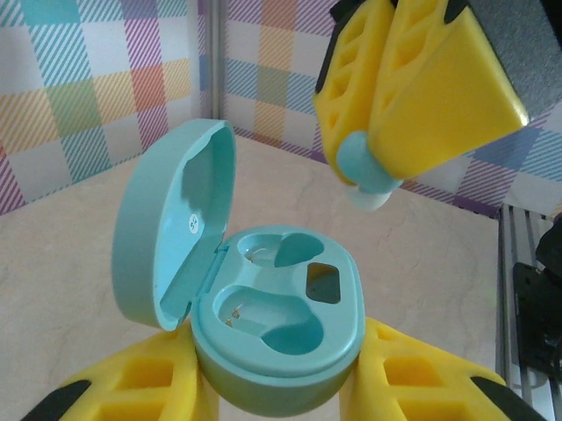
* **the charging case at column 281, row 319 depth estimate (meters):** 0.08
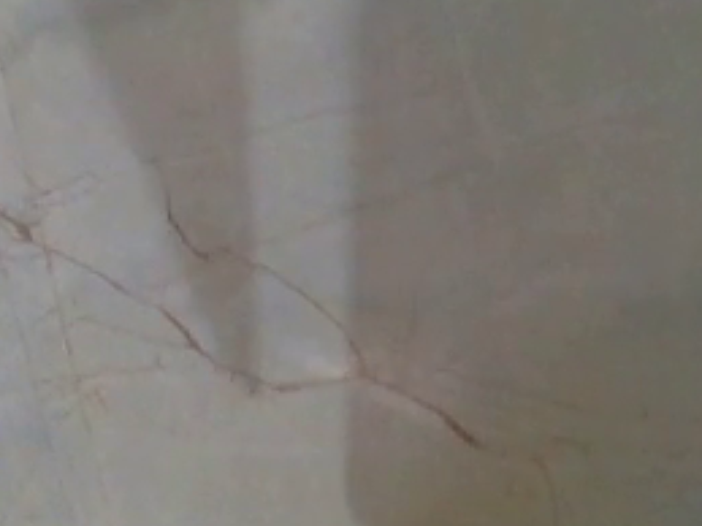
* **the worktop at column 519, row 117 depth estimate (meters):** 0.08
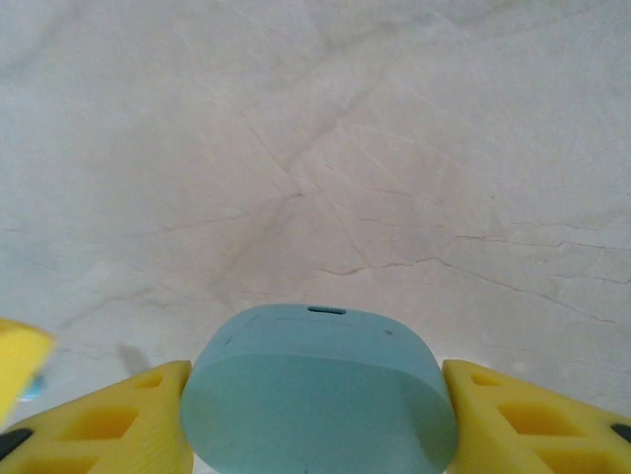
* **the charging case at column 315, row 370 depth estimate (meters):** 0.08
